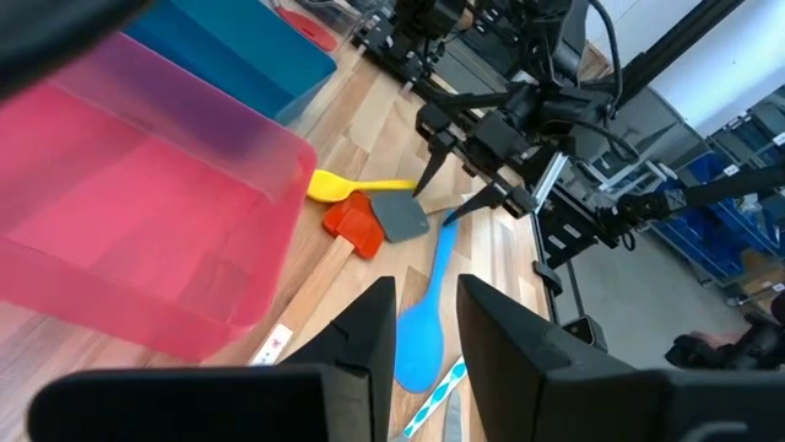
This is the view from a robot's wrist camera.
Estimate how far from the lens the blue spoon at x=421, y=337 is. Reply in plain English.
Roughly 37.3 cm from the viewpoint.
Determine the axial distance between the fingertips and the pink tray at x=153, y=177. Reply in plain English.
Approx. 20.7 cm.
Operator question: is the pink tray at x=153, y=177 to the gripper's left in this view?
yes
